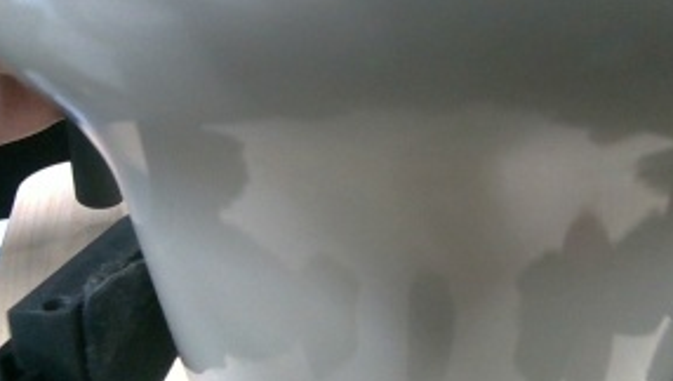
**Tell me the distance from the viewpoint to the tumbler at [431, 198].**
4.6 cm

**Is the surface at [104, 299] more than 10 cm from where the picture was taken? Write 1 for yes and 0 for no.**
0

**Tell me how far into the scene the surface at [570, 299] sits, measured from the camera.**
5.2 cm

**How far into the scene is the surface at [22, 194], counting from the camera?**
29.6 cm

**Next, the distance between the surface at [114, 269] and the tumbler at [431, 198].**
5.0 cm

